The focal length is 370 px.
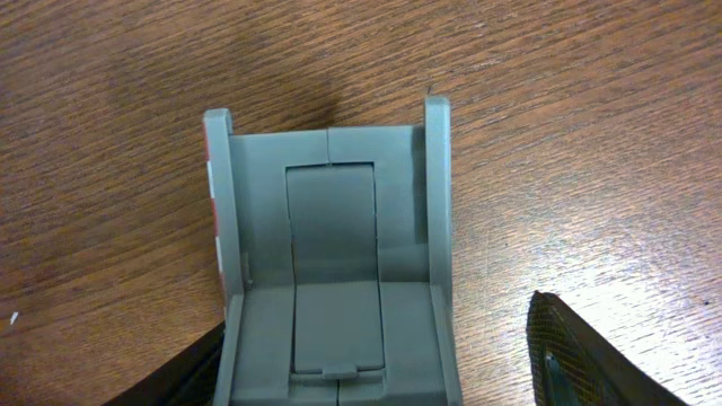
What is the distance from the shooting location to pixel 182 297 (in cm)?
14.3

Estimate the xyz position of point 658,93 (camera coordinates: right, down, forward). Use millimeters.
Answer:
(109, -40, 132)

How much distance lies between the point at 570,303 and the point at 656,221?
0.045 m

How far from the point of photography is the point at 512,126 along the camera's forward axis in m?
0.134

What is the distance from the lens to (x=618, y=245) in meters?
0.140

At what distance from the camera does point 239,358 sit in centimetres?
7.4

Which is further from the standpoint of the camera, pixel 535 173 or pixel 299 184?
pixel 535 173

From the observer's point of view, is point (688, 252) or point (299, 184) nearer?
point (299, 184)

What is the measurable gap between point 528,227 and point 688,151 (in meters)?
0.065

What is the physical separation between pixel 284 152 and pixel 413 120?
0.215 ft

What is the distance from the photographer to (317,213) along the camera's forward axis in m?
0.085

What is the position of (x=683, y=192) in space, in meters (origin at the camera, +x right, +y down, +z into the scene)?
(0.123, -0.004, 0.137)

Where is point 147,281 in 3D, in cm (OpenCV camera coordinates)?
(-8.2, 3.1, 14.2)

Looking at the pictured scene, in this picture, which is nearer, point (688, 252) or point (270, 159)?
point (270, 159)

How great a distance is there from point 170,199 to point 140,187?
1.2 cm

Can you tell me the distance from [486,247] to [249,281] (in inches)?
3.64

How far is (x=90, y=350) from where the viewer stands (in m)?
0.146

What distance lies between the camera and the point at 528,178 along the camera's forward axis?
136 mm

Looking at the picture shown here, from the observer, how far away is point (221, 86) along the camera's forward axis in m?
0.131

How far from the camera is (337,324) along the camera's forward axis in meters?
0.081

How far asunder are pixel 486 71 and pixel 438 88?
18mm
